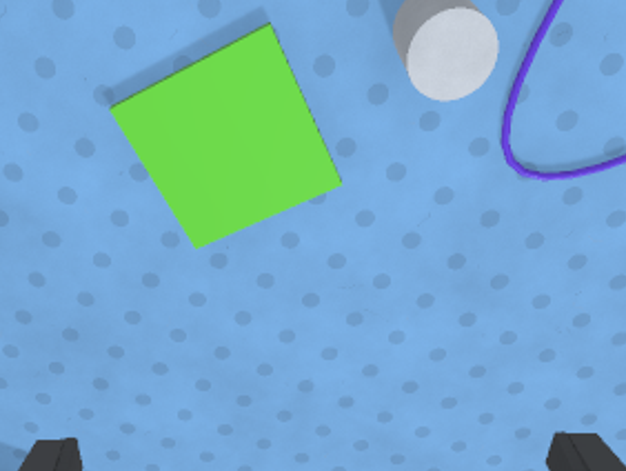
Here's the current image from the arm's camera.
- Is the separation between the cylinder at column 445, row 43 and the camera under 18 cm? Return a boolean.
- False
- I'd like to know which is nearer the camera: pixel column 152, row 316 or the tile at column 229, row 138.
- The tile at column 229, row 138 is nearer the lens.
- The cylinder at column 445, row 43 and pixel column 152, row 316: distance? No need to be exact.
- About 25 cm.
